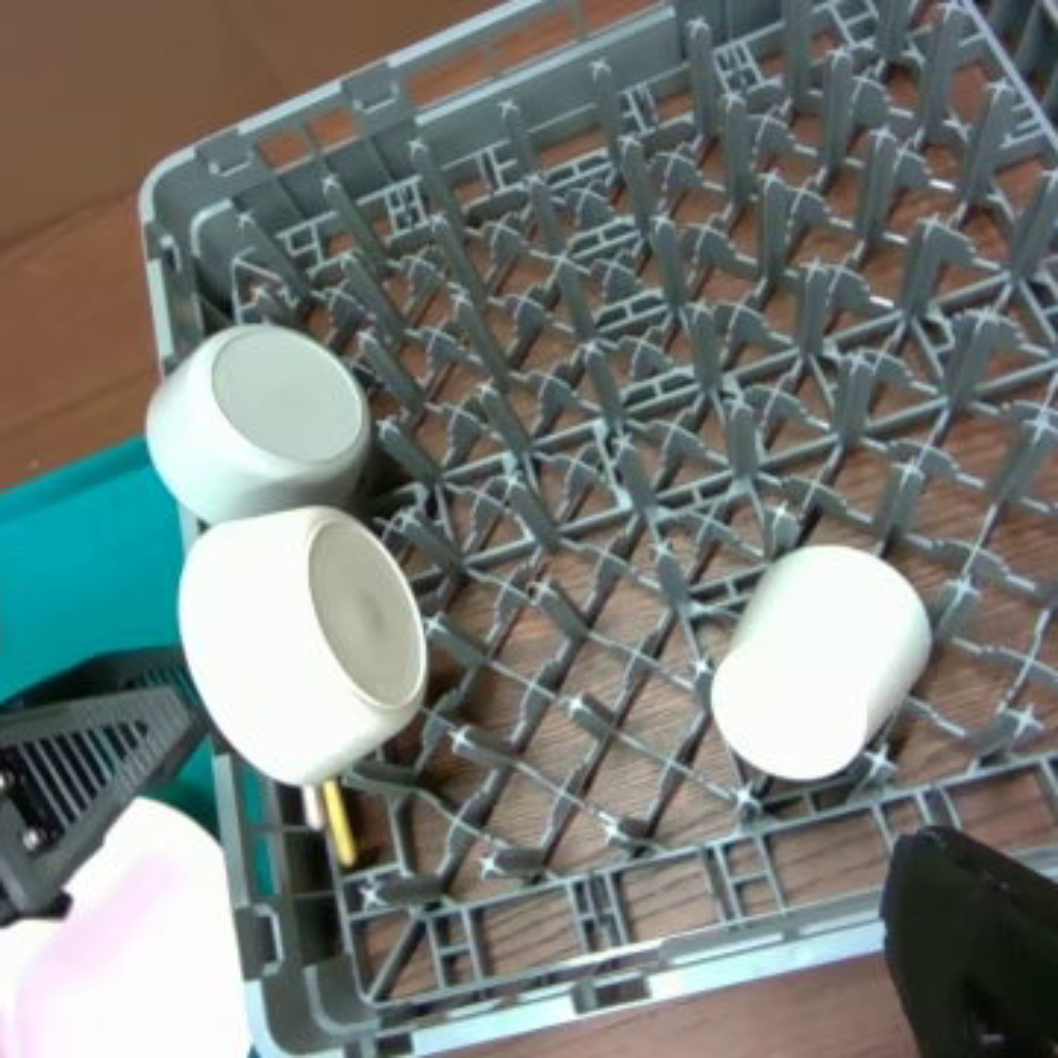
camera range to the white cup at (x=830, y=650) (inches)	14
